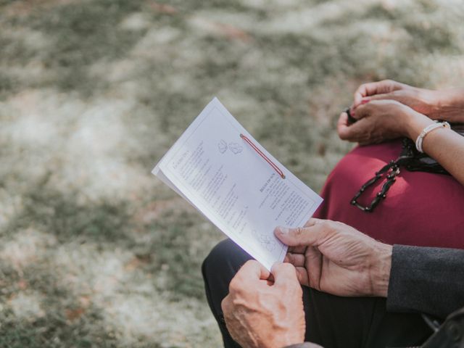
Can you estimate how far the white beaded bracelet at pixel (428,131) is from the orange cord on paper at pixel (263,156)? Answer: 238 millimetres
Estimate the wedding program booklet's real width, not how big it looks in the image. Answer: 114 millimetres
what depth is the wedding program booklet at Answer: 946 millimetres
